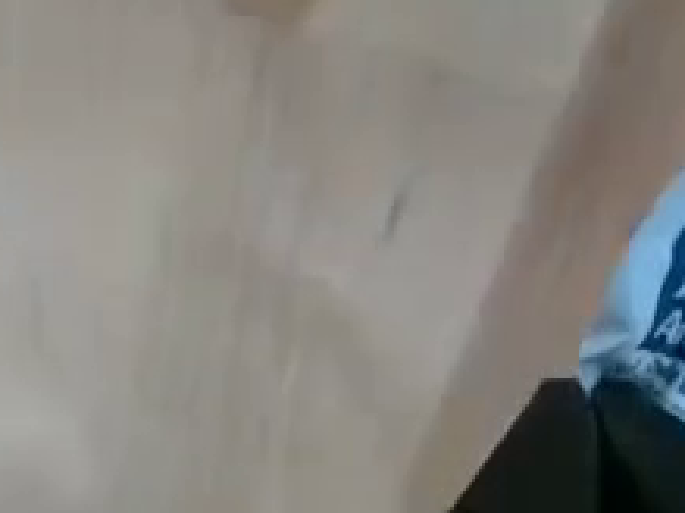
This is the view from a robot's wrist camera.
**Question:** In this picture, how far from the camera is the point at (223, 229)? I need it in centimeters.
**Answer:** 13.7 centimeters.

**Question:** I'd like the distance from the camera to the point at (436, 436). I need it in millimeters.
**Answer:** 154 millimeters.

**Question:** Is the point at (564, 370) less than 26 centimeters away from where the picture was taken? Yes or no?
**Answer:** Yes.

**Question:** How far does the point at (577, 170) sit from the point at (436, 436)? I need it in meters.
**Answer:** 0.047 meters.

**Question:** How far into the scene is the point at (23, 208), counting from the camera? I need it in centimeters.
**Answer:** 13.5 centimeters.

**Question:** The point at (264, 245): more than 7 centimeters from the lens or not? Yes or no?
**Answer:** Yes.

